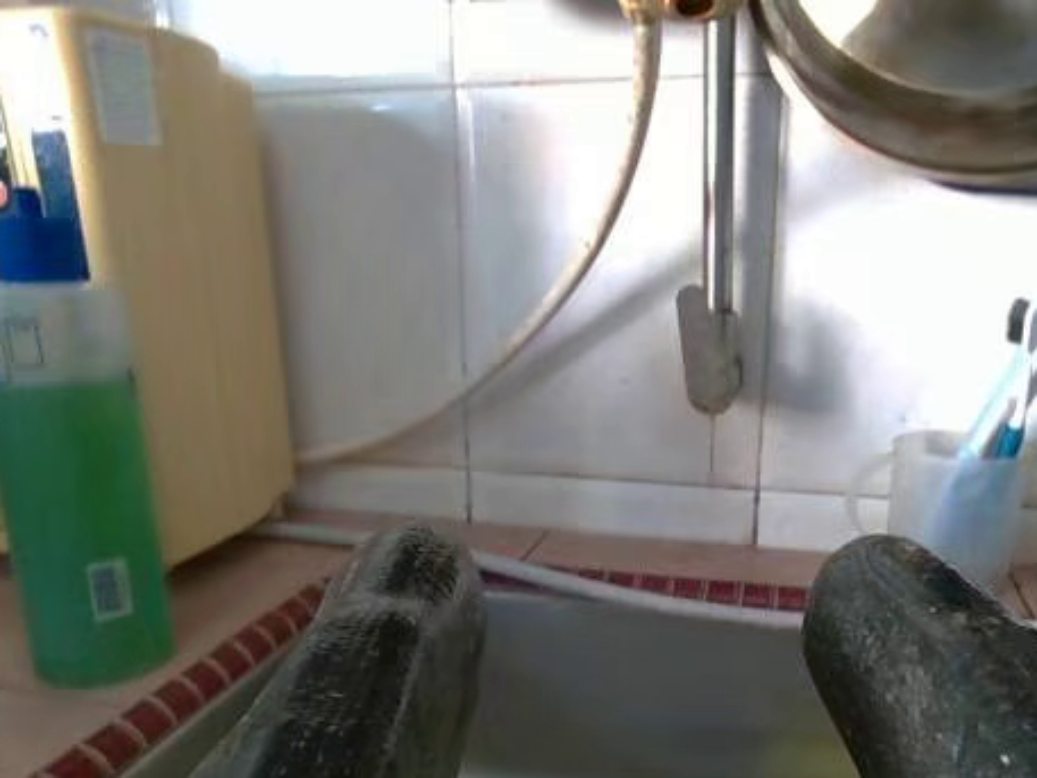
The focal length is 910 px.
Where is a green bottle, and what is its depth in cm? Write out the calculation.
Location: (46, 332)
Edge pixels: (18, 201), (118, 678)
Apparent size = sqrt((118 - 18)^2 + (678 - 201)^2) = 487 px
Physical size ≈ 20.5 cm
Depth = focal length * physical size / apparent size = 910 * 20.5 / 487 = 38.3 cm
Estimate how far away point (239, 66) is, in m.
0.577
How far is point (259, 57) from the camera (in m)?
0.571
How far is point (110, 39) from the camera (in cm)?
42.1
